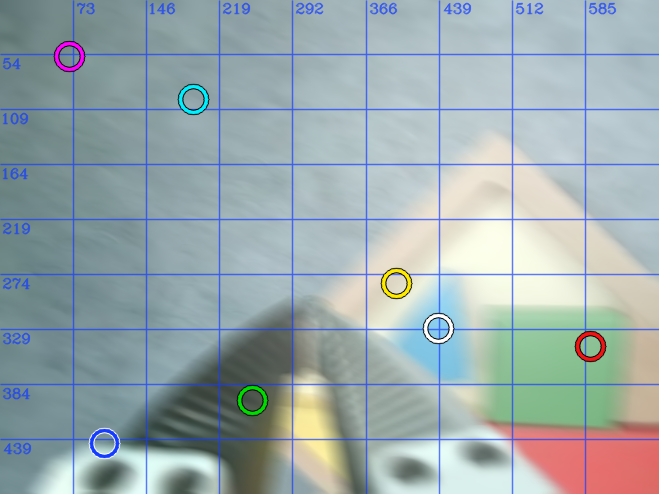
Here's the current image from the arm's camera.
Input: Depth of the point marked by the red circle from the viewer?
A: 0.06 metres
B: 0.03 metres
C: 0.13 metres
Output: C
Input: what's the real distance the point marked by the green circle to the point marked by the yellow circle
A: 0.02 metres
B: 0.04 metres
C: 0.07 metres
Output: C
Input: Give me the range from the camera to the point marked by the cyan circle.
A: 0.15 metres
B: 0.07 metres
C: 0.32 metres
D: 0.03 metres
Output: A
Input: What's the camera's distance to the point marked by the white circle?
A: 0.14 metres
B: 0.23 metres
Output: A
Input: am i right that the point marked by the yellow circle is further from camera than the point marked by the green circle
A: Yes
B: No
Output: A
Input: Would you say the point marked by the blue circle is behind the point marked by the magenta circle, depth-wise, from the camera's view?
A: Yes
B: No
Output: A
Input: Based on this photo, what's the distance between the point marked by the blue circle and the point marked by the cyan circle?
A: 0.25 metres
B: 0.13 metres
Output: B
